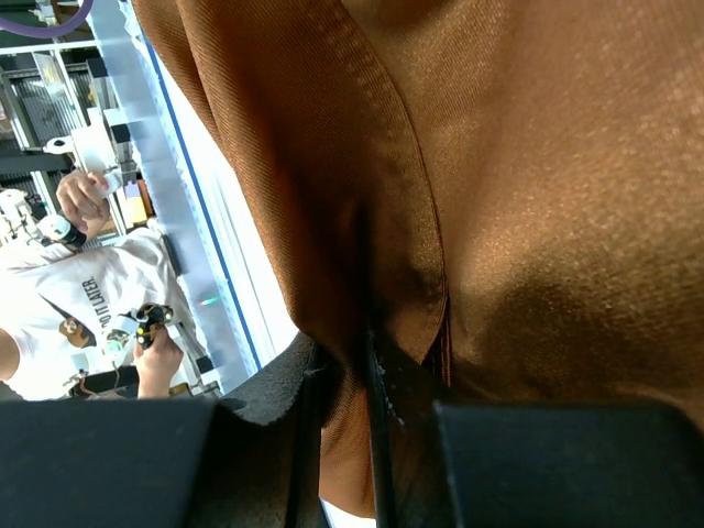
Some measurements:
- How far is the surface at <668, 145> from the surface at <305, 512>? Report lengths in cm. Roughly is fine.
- Approximately 8 centimeters.
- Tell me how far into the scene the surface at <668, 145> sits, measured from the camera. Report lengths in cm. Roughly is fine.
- Approximately 6 centimeters.
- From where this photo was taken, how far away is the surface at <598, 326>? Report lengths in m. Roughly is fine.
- Approximately 0.08 meters.
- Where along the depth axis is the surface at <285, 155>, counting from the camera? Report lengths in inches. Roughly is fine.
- Approximately 4 inches.
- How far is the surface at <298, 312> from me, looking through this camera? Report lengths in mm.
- Approximately 114 millimeters.
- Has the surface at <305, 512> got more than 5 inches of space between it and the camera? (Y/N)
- N.
